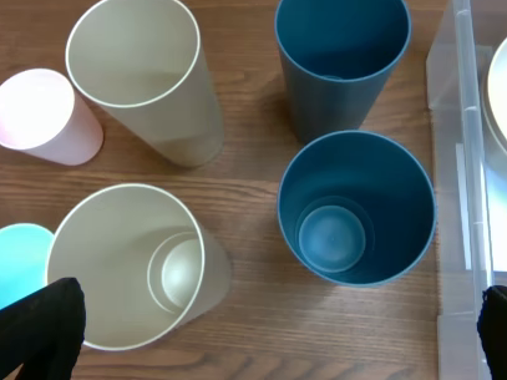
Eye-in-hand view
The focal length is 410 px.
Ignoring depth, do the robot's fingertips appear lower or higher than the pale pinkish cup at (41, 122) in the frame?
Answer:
lower
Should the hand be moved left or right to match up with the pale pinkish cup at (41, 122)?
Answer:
left
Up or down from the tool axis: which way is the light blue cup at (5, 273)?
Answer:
down
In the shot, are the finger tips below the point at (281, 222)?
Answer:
yes
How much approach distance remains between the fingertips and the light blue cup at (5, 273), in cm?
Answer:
18.8 centimeters
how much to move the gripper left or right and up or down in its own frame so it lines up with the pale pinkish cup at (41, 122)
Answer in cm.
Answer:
left: 22.2 centimeters; down: 6.0 centimeters
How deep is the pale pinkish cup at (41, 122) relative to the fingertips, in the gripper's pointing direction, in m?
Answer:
0.270 meters
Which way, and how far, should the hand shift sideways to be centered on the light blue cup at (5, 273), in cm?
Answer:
left: 23.6 centimeters
